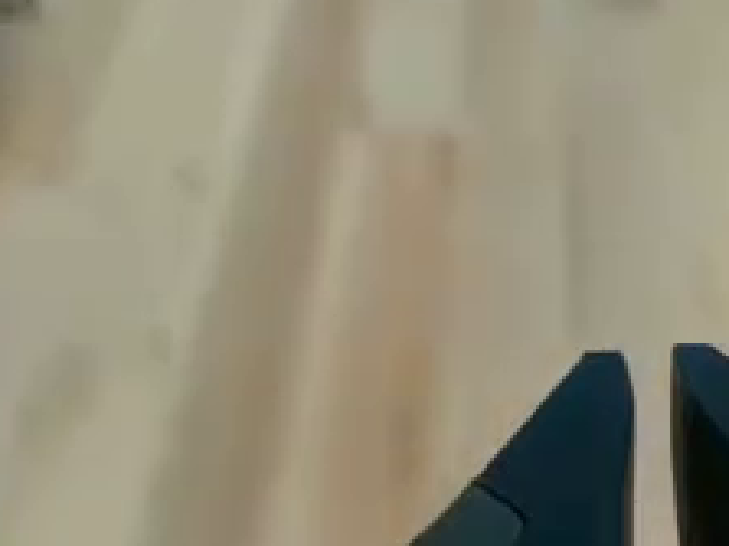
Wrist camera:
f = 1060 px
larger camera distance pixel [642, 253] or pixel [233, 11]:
pixel [233, 11]
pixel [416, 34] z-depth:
18.5 inches
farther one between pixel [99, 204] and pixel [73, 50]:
pixel [73, 50]
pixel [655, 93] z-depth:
16.8 inches
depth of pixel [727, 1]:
18.2 inches
